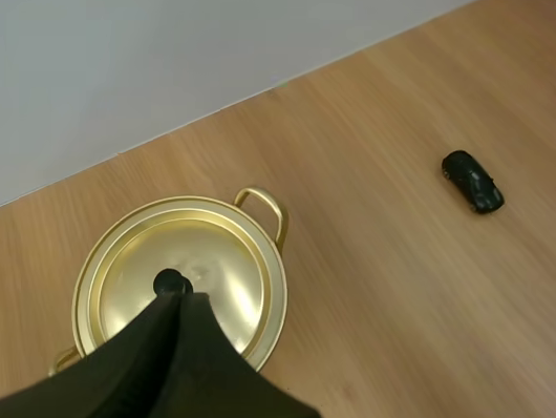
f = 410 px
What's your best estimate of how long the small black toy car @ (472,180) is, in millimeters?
approx. 67 mm
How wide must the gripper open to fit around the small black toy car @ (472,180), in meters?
approx. 0.029 m
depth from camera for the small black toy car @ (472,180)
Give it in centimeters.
approx. 38.2 cm
